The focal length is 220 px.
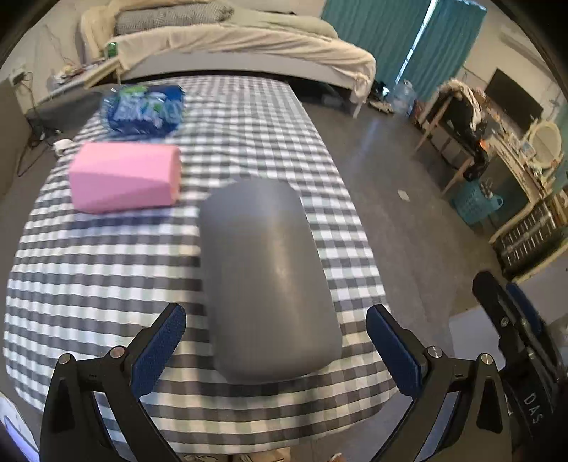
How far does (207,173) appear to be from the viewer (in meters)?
0.21

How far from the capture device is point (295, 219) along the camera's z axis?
0.11 metres

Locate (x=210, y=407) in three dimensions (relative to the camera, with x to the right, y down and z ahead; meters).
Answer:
(-0.042, 0.107, 0.108)

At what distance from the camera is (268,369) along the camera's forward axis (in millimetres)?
82

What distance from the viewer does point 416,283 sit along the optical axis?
0.83 meters

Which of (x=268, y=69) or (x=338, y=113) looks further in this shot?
(x=338, y=113)

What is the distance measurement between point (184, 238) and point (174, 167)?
0.06 meters

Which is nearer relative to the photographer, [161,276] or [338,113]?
[161,276]

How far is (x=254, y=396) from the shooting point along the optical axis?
4.64 inches

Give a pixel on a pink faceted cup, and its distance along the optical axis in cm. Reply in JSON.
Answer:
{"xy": [124, 178], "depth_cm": 13.2}

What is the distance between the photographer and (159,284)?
14.4 centimetres

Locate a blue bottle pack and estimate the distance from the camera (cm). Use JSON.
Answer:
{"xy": [144, 110], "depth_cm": 18.3}

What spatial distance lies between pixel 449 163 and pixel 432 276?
63.15 inches

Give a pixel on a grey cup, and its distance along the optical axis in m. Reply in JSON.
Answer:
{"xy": [266, 281], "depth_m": 0.095}

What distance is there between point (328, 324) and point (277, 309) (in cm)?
2.7

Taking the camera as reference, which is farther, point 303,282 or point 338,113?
point 338,113

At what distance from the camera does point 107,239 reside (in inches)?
5.89

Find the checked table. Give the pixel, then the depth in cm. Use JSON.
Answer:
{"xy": [107, 277], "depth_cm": 13.4}

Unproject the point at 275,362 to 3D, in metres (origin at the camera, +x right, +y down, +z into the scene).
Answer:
(0.000, 0.050, 0.082)

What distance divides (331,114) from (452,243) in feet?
4.23

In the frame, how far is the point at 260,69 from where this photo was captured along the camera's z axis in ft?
3.70
